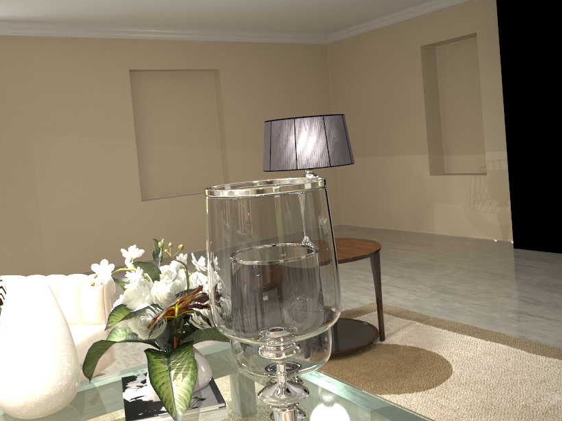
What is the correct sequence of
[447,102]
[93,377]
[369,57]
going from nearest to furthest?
[93,377] → [447,102] → [369,57]

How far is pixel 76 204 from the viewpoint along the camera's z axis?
5743 mm

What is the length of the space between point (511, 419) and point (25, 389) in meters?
1.65

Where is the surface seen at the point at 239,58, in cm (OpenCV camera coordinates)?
(-46, -171, 666)

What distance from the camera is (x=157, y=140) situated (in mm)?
6318

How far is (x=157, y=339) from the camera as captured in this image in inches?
69.2

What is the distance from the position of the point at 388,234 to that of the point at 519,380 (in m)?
4.00

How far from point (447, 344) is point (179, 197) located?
387cm

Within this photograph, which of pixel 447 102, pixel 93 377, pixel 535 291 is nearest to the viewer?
pixel 93 377

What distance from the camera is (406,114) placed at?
253 inches

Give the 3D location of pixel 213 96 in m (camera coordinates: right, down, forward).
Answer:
(-0.75, -1.28, 6.66)

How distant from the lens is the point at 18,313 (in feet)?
5.84

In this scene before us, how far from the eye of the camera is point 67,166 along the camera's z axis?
567cm

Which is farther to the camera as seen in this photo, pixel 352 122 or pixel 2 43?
pixel 352 122

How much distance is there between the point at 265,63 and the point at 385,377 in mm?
4841

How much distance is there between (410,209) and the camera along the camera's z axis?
21.6ft

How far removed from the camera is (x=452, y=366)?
2.76 m

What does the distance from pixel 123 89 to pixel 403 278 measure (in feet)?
10.9

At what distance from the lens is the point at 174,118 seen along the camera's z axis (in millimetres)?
6416

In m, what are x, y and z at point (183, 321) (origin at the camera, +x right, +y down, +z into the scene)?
(-0.29, 0.33, 1.81)

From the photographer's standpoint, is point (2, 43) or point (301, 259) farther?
point (2, 43)

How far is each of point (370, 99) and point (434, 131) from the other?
0.92 m

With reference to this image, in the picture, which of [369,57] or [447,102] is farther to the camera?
[369,57]
